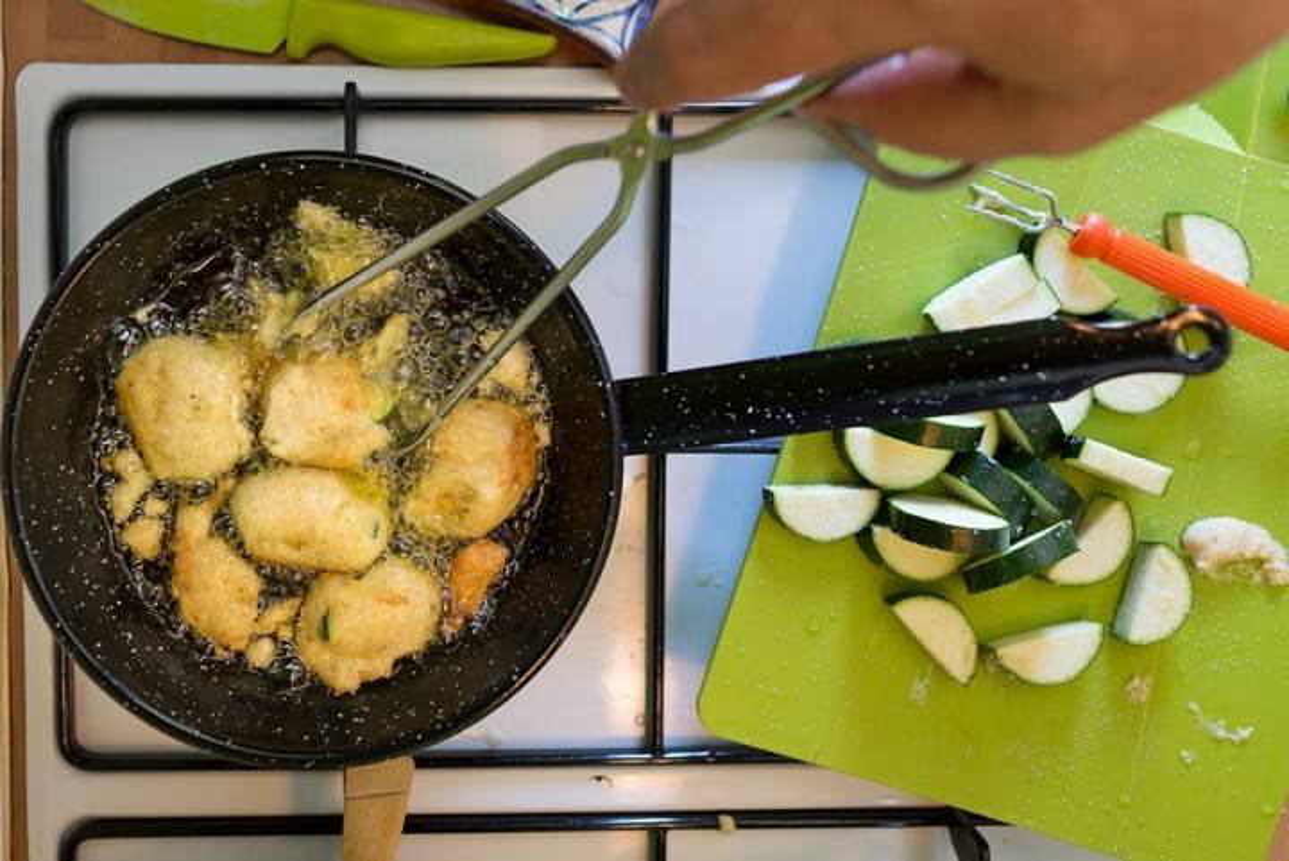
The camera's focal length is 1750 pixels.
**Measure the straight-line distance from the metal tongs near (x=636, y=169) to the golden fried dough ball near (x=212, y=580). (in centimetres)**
around 27.8 centimetres

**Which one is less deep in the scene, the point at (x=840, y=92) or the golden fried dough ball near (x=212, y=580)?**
the point at (x=840, y=92)

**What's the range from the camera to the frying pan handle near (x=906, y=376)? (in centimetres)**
around 61.8 centimetres

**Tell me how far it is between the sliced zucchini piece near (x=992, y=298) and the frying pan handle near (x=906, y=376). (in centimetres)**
around 14.9 centimetres

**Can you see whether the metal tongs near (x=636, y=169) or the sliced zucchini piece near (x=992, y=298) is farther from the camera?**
the sliced zucchini piece

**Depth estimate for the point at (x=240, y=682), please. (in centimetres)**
around 71.6 centimetres

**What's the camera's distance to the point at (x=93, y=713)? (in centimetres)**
around 78.9 centimetres

